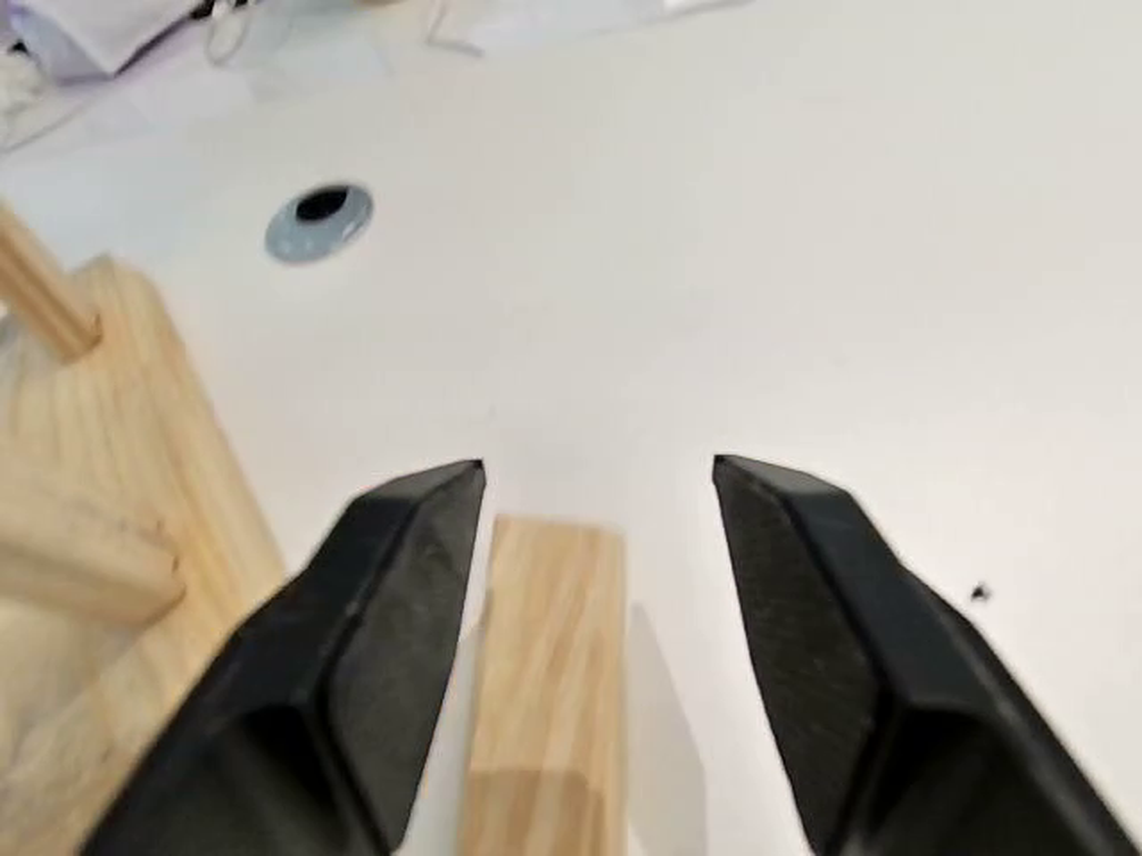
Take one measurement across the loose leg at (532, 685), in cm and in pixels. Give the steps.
Physical size ≈ 3.5 cm
Edges: (473, 685), (625, 685)
Size in the image = 625 - 473 = 152 px
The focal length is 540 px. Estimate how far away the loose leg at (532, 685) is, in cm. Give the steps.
Distance from the camera = focal length * physical size / size in the image = 540 * 3.5 / 152 = 12.4 cm
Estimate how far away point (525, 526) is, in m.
0.146
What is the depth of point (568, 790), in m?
0.114
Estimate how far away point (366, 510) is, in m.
0.072
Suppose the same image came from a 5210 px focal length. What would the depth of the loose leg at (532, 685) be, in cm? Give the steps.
Distance from the camera = focal length * physical size / size in the image = 5210 * 3.5 / 152 = 120.0 cm
